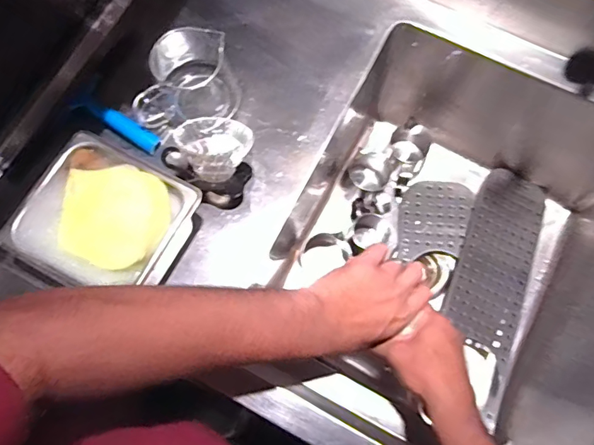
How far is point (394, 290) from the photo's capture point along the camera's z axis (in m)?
0.444

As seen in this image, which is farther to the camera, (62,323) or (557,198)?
(557,198)

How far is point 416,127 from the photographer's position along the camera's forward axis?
33.56 inches

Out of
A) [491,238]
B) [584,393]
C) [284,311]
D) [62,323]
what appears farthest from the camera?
[491,238]

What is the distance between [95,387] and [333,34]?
0.584 m

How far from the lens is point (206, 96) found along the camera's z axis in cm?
65.0

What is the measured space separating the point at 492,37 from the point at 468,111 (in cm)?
20.7

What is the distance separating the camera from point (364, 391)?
55.8 centimetres

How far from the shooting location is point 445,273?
2.892 feet

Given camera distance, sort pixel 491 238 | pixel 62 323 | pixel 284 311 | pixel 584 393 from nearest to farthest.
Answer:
pixel 62 323 → pixel 284 311 → pixel 584 393 → pixel 491 238

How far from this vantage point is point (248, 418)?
122.4 centimetres

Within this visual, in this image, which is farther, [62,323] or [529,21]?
[529,21]

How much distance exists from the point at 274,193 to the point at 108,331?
0.354 meters

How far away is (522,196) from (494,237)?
0.346ft

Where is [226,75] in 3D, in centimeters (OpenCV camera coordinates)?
(-9.9, -20.7, 65.2)

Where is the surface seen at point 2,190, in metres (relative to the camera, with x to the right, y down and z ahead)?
(-0.401, -0.044, 0.632)

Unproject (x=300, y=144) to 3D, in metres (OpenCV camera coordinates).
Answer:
(0.005, -0.110, 0.648)

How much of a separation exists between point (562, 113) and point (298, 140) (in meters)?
0.524

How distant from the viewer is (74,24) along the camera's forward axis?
660 millimetres

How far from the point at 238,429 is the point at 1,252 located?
83.1cm

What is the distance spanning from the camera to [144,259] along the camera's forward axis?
502 millimetres

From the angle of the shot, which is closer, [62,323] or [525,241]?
[62,323]

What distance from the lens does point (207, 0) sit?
2.266 ft
